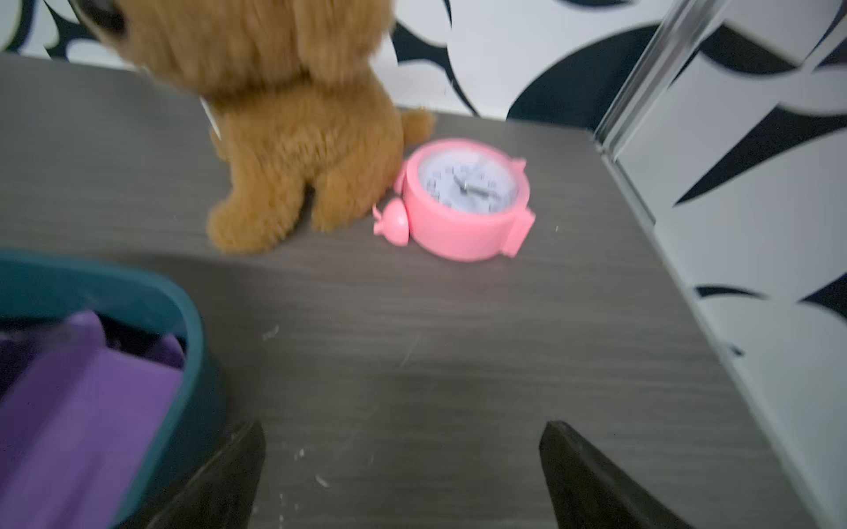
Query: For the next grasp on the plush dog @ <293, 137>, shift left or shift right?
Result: left
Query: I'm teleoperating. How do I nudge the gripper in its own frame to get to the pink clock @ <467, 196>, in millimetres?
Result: right: 46 mm, up: 27 mm and forward: 179 mm
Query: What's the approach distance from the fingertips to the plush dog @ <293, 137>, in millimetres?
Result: approx. 148 mm
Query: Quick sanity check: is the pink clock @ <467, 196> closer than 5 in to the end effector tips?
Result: no
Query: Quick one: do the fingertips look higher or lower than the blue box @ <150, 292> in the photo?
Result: lower
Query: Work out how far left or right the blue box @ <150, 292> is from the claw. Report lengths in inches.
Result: left: 4.9 in
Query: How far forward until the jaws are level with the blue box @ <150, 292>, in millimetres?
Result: approx. 57 mm
